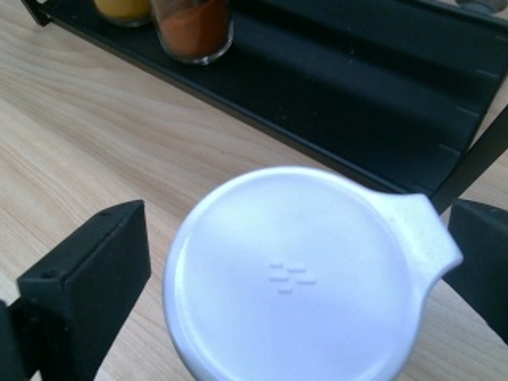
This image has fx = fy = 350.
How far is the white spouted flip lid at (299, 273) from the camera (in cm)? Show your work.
Real size ≈ 6.4 cm
Edge pixels: (165, 273), (443, 273)
Size in pixels = 443 - 165 = 278 px
Depth = focal length * real size / size in pixels = 350 * 6.4 / 278 = 8.1 cm
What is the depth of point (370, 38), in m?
0.289
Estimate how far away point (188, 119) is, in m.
0.271
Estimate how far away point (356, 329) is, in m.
0.073
